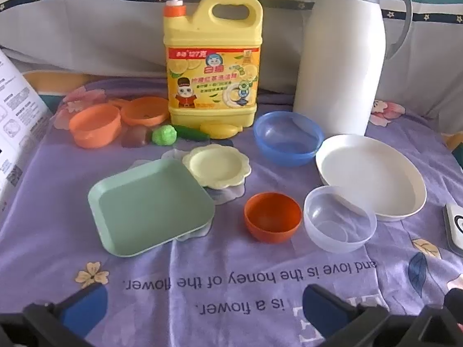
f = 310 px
[request] After spinning the image a half circle, would the tall white thermos jug lie left or right of centre?
[reply] Left.
[request] Suppose the left side of the image were blacked out. Would the tall white thermos jug be hidden?
[reply] No.
[request] To tow the white plate near (364, 165) toward the nearer side edge of the picture, do you pull it right?
[reply] Yes.
